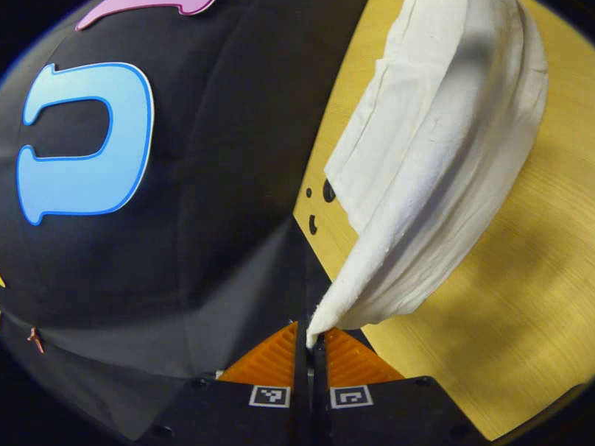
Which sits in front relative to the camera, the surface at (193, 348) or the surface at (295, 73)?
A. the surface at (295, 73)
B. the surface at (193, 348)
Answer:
A
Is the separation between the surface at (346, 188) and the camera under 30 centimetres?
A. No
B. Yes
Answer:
A
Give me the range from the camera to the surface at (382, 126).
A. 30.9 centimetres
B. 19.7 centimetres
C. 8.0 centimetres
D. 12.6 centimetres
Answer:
A
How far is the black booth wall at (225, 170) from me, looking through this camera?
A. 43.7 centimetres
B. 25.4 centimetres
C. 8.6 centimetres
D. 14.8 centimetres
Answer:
A
